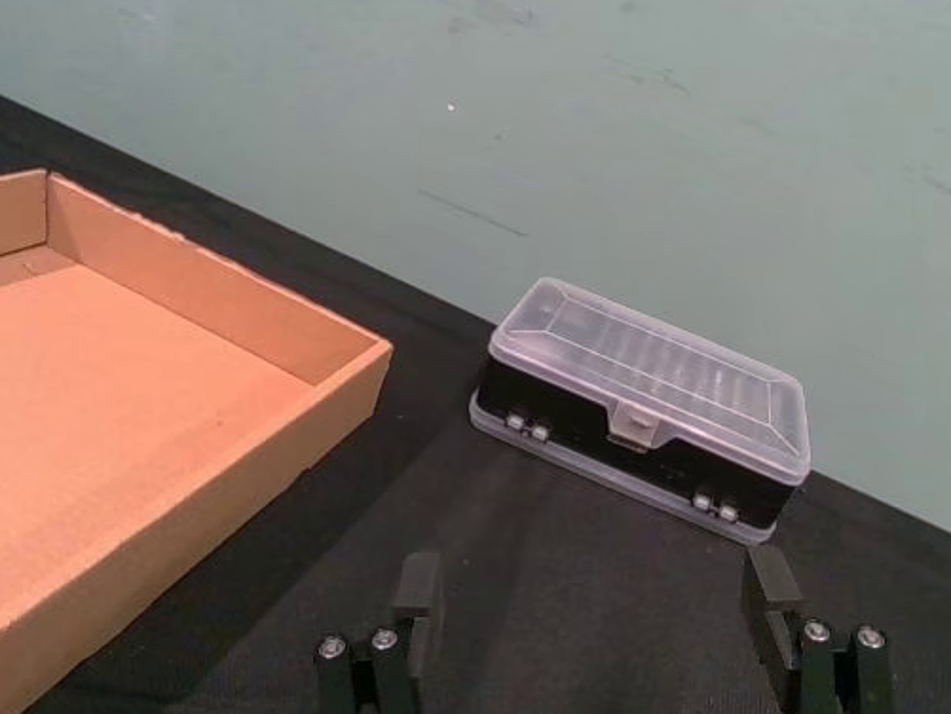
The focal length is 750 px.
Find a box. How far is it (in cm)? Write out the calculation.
Position in the image: (604, 390)
Edges: (491, 343), (806, 476)
Apparent span = √((806 − 491)² + (476 − 343)²) = 342 px
True span ≈ 15.4 cm
Depth = focal length × true span / apparent span = 750 × 15.4 / 342 = 33.8 cm
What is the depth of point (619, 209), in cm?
68.7
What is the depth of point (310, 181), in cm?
79.2
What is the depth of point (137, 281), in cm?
36.3
